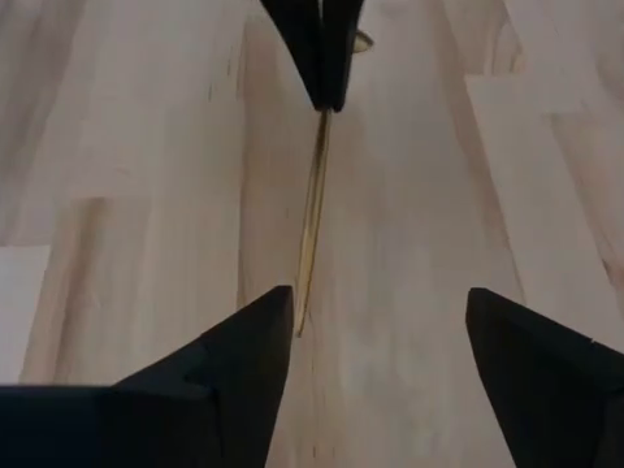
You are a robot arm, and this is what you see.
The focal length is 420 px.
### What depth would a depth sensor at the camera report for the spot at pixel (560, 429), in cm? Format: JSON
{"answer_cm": 6.5}

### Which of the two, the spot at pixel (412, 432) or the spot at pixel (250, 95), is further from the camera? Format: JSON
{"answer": "spot at pixel (250, 95)"}

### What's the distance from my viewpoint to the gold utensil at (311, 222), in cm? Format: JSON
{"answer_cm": 22.0}

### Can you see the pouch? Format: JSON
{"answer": false}

